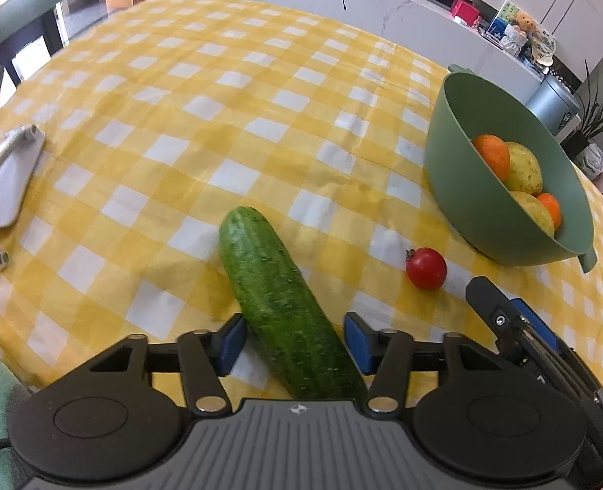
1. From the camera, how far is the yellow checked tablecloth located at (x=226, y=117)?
That's 230 millimetres.
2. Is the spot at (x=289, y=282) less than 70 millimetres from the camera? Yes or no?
No
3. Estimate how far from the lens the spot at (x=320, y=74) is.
Looks like 287 millimetres.
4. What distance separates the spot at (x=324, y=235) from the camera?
The depth is 199 millimetres.
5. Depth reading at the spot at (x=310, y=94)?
It's about 267 millimetres away.
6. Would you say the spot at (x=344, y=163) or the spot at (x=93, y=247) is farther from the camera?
The spot at (x=344, y=163) sits farther back.
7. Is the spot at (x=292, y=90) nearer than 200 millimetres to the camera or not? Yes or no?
No
